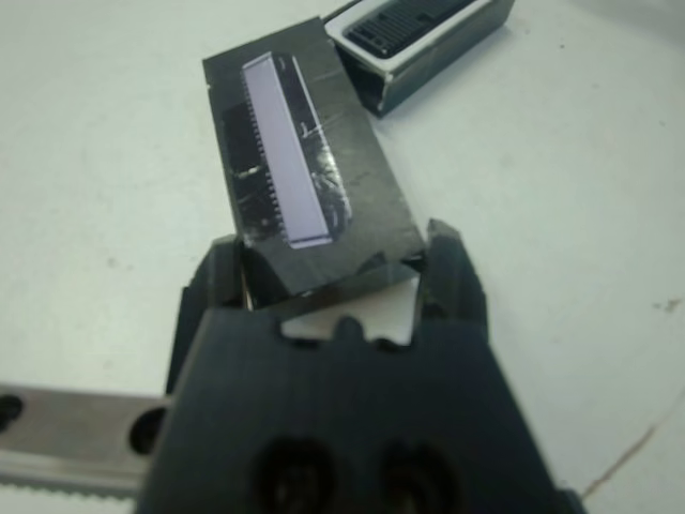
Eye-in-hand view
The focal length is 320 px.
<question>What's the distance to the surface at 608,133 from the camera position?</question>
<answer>14.2 centimetres.</answer>
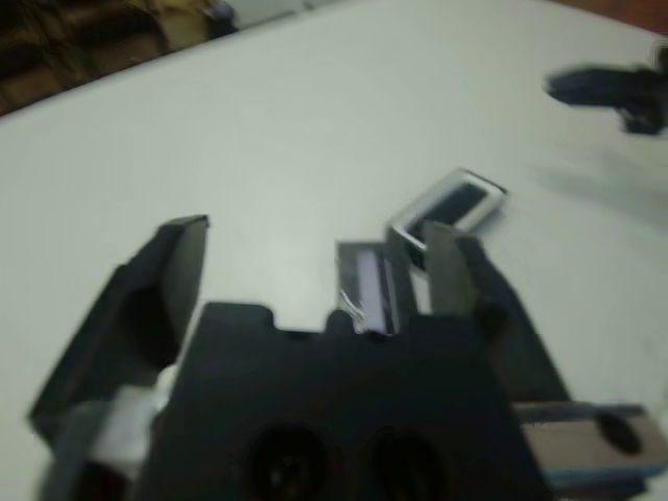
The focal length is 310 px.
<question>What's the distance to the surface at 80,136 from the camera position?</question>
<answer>41.0 centimetres.</answer>
